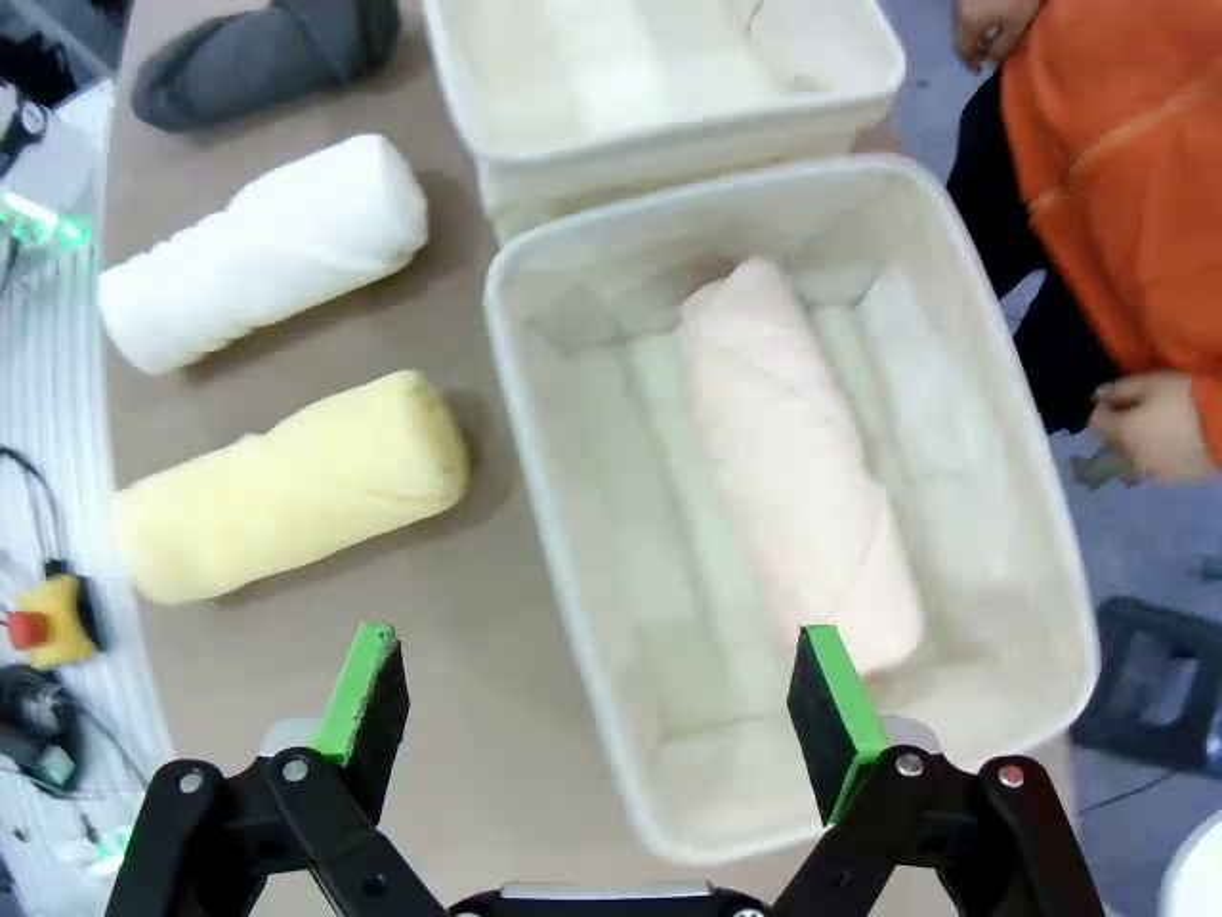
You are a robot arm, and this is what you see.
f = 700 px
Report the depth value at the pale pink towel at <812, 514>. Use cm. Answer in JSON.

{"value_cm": 32.3}

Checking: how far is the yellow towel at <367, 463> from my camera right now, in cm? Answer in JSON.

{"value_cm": 33.1}

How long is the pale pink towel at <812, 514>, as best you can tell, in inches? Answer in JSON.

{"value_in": 8.1}

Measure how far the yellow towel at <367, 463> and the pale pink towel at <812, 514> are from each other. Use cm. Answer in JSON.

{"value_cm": 21.9}

